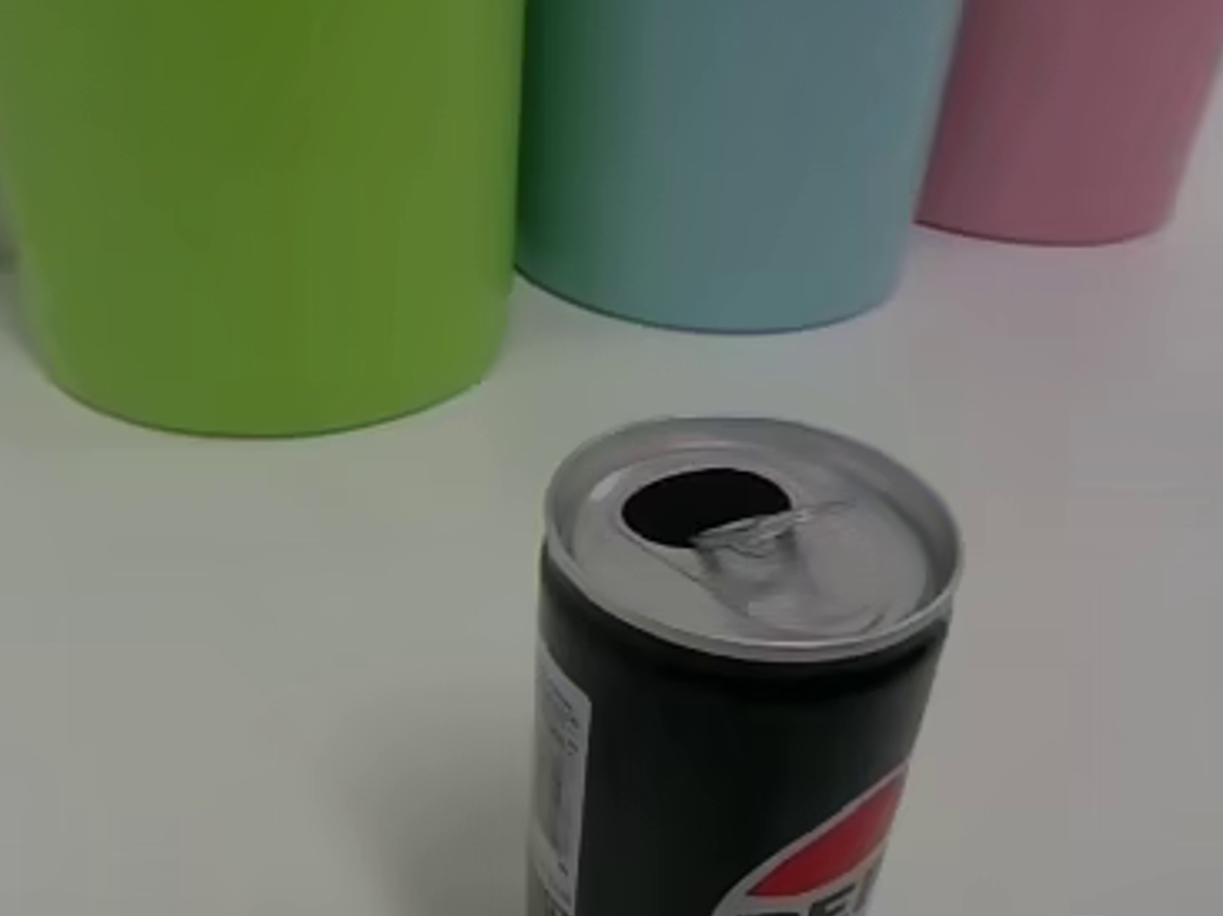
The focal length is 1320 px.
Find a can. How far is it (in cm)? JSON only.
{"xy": [736, 680], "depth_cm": 14.7}
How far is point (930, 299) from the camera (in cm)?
48.1
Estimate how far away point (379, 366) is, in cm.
37.5
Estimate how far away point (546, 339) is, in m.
0.438
